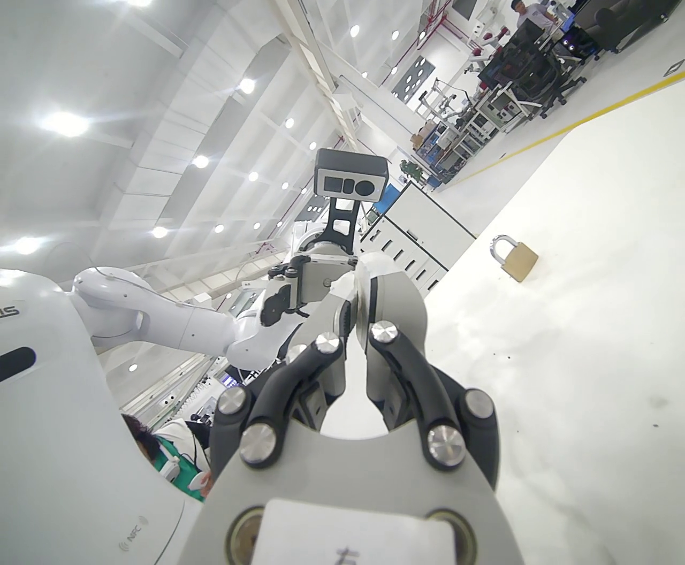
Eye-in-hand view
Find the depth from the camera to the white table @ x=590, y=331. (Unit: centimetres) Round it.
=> 20 centimetres
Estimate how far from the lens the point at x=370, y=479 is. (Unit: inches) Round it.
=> 2 inches
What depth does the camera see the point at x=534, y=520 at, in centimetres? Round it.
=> 15 centimetres
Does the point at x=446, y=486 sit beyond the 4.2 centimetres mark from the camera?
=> Yes
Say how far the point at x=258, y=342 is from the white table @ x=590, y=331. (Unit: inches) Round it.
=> 18 inches
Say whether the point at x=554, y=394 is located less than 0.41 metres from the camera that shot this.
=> Yes
